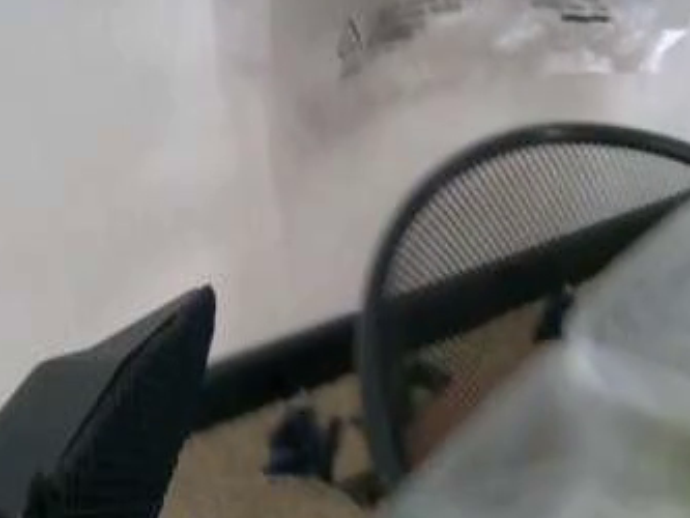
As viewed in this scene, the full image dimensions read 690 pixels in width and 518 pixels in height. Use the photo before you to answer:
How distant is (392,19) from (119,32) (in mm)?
160

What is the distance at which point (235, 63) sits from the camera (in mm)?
417

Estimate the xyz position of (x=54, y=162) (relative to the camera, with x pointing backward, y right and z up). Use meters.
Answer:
(-0.423, -0.168, 0.042)

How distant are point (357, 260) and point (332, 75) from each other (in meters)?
0.135

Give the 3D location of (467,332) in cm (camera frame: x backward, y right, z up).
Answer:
(-61.0, 11.4, -5.1)

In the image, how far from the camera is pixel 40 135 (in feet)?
1.357

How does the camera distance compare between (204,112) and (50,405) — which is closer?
(50,405)

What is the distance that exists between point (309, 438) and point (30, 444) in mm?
471

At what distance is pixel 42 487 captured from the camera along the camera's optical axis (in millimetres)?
79

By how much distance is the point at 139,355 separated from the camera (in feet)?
0.336

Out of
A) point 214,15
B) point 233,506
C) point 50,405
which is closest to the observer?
point 50,405

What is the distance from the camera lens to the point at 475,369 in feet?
1.924

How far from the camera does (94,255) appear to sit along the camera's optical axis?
1.513 ft

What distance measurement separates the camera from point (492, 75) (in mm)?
497

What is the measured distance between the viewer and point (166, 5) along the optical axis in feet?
1.314

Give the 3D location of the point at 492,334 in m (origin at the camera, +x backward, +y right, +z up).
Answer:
(-0.610, 0.138, -0.053)

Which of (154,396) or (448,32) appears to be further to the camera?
(448,32)

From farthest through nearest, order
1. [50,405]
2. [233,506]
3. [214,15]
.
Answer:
[233,506] > [214,15] > [50,405]

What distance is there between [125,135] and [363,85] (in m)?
0.149

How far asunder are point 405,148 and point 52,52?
23.3 cm

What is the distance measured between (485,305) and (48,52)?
0.377 m

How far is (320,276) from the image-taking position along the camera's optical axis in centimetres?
53.4
